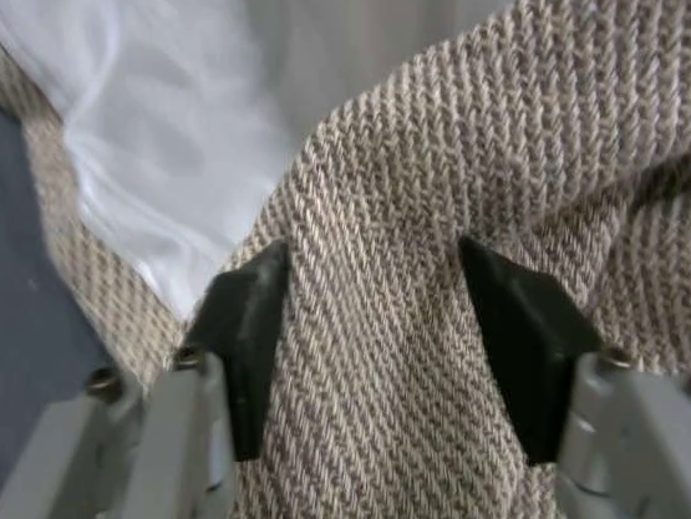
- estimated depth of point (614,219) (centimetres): 14.2
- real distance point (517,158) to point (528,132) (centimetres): 0.7
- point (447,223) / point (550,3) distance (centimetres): 5.6
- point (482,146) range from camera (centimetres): 12.9
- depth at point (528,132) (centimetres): 12.7
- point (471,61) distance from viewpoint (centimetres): 12.7
